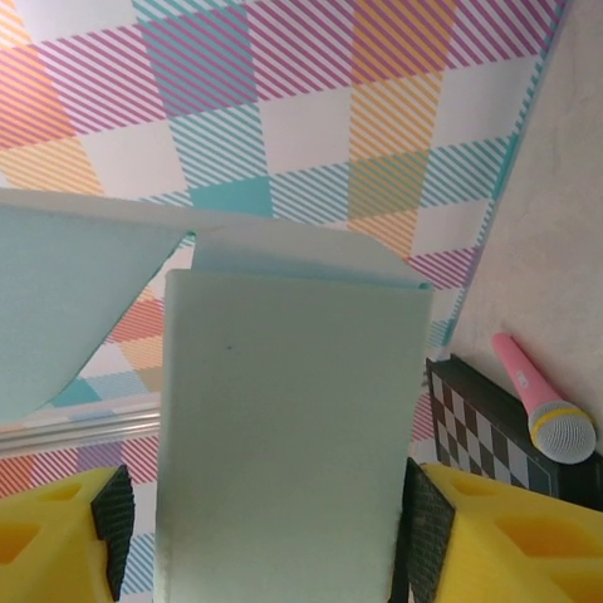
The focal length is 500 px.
left or right from the gripper to the microphone:
right
the microphone approach-axis distance ahead of gripper:
11 inches
